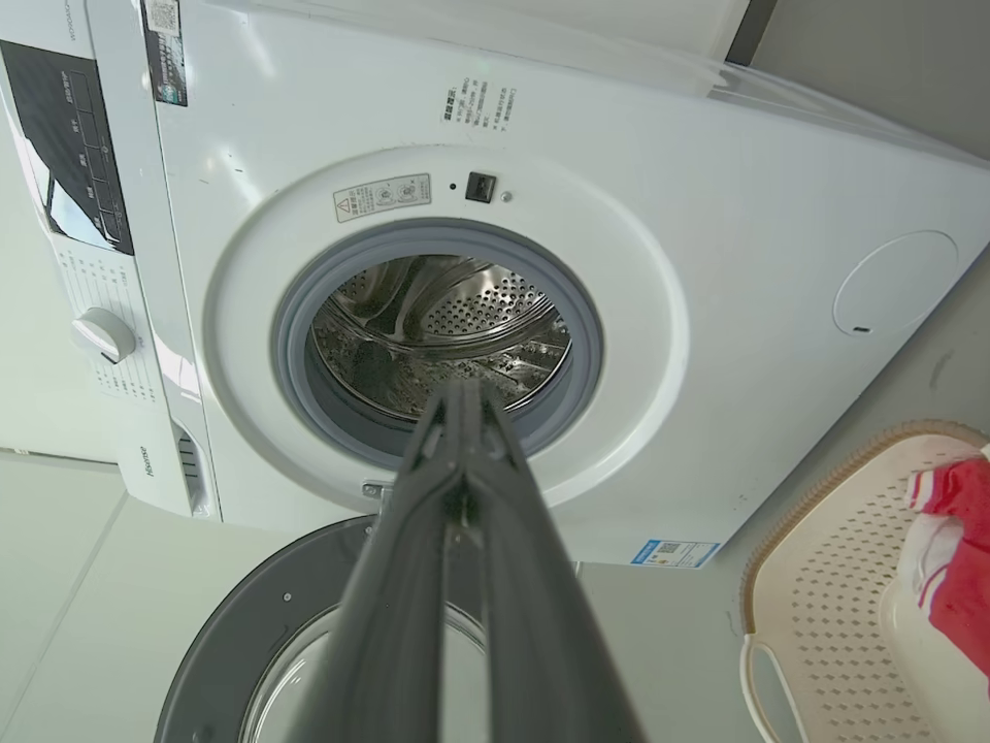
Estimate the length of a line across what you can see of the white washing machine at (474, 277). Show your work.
Real size ≈ 81.1 cm
Opposite edges: (50, 240), (923, 318)
Size in pixels = √((923 - 50)² + (318 - 240)²) = 876 px
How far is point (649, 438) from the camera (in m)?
0.575
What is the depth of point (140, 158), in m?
0.382
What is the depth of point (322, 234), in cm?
43.5
